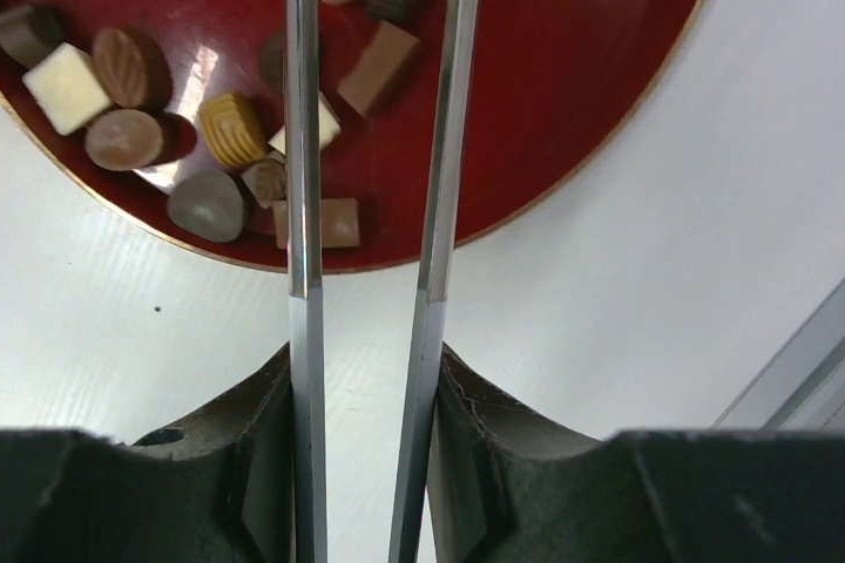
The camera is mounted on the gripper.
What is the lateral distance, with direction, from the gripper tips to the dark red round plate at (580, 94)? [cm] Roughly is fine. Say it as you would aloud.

right: nine centimetres

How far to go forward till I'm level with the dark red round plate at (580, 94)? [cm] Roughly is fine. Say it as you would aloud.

eleven centimetres

